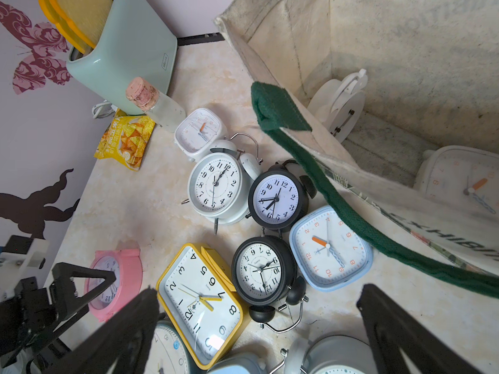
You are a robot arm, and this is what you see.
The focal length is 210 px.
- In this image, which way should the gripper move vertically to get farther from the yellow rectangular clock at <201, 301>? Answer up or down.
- Up.
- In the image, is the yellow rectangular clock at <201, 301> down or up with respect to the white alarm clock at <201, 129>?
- Down.
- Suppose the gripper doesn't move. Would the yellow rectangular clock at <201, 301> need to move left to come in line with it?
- Nope.
